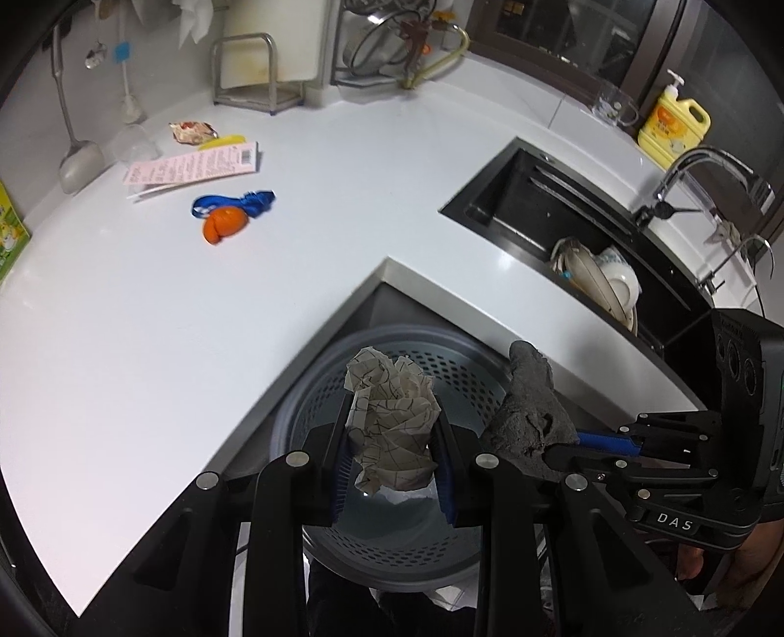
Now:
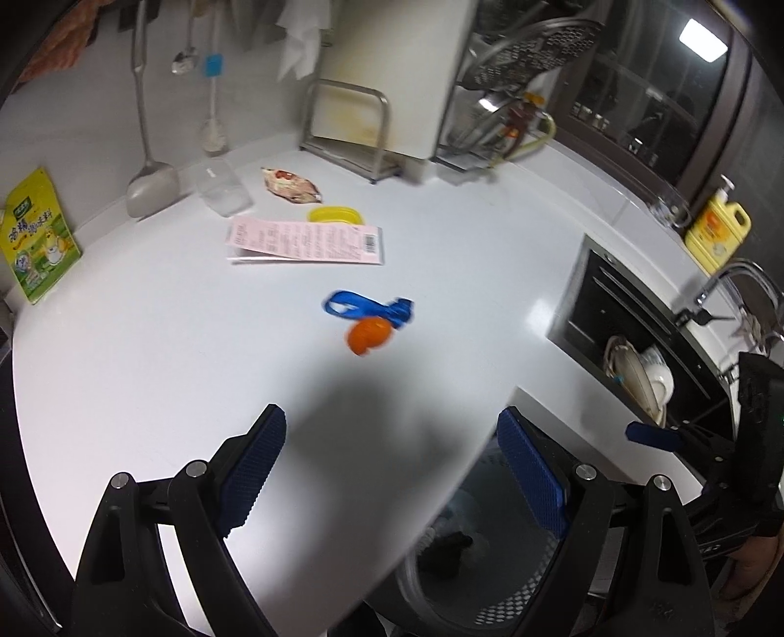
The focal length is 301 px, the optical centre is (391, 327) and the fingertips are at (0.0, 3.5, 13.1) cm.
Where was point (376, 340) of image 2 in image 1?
[228, 228]
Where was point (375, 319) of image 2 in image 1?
[224, 208]
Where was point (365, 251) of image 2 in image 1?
[240, 163]
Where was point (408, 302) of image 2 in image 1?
[268, 193]
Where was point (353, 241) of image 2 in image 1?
[230, 158]
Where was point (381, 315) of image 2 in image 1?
[233, 205]
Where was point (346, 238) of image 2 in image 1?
[224, 157]
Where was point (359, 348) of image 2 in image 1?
[213, 238]
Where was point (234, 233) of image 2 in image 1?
[129, 175]
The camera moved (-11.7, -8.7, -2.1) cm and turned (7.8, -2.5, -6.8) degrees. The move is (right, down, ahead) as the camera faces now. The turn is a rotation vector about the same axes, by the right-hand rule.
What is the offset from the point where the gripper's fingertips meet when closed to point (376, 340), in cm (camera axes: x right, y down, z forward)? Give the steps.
In image 1: (228, 228)
Lens distortion: too large to triangulate
Depth ~ 27.4 cm
Right of the camera = (x - centre x) * depth / focal length = (376 - 391) * 27.4 / 301 = -1.4 cm
Down from the camera = (y - centre y) * depth / focal length = (340 - 327) * 27.4 / 301 = 1.2 cm
From the fingertips = (right, down, depth) - fingertips = (-1.4, 1.2, 27.4) - (0.0, 3.5, 13.1) = (-1.4, -2.3, 14.3) cm
Between the fingers? no
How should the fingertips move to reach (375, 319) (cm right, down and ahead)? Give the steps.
In image 1: (224, 208)
Lens distortion: too large to triangulate
Depth ~ 27.6 cm
Right of the camera = (x - centre x) * depth / focal length = (375 - 391) * 27.6 / 301 = -1.5 cm
Down from the camera = (y - centre y) * depth / focal length = (319 - 327) * 27.6 / 301 = -0.7 cm
From the fingertips = (right, down, depth) - fingertips = (-1.5, -0.7, 27.6) - (0.0, 3.5, 13.1) = (-1.5, -4.2, 14.5) cm
Between the fingers? no
